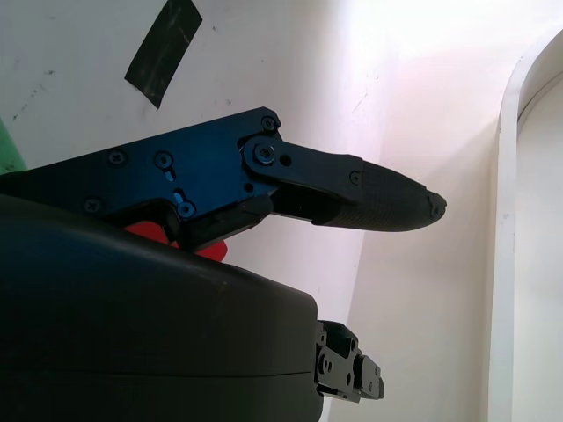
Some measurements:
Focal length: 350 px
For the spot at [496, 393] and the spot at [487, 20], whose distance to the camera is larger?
the spot at [487, 20]
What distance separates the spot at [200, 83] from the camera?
264 mm
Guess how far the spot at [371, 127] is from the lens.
669 mm
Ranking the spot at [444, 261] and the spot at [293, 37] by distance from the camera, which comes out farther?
the spot at [444, 261]
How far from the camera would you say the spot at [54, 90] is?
175 mm
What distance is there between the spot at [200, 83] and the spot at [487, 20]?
949 mm
